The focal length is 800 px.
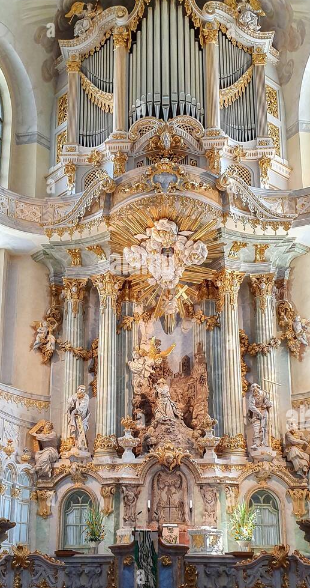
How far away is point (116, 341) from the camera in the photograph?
2153 cm

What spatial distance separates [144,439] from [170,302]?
373cm

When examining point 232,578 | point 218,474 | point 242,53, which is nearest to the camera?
point 232,578

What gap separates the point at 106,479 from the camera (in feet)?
64.7

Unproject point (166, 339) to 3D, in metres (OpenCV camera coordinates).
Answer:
(0.32, 1.27, 22.21)

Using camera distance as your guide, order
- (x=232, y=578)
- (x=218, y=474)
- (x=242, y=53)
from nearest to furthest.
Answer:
(x=232, y=578) → (x=218, y=474) → (x=242, y=53)

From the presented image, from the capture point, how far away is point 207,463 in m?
19.7

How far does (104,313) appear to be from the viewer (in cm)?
2165

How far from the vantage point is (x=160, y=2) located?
23.3 meters

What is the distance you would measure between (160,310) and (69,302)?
2543mm

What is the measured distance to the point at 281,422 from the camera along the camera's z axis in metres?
21.0

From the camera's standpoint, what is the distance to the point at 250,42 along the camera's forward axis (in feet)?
77.0

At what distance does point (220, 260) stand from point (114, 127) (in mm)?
4741

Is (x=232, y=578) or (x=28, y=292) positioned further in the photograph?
(x=28, y=292)

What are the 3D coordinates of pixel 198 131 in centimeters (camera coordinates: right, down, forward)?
(119, -441, 2180)

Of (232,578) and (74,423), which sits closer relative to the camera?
(232,578)

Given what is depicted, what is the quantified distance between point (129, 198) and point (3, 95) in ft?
18.3

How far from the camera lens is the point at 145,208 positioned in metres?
20.7

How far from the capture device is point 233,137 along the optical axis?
22614 millimetres

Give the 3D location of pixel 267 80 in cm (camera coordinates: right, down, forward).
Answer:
(334, -637, 2388)

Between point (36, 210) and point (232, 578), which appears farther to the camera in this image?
point (36, 210)

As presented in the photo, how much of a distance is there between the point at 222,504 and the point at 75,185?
9587 millimetres

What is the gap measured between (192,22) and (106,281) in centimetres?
805
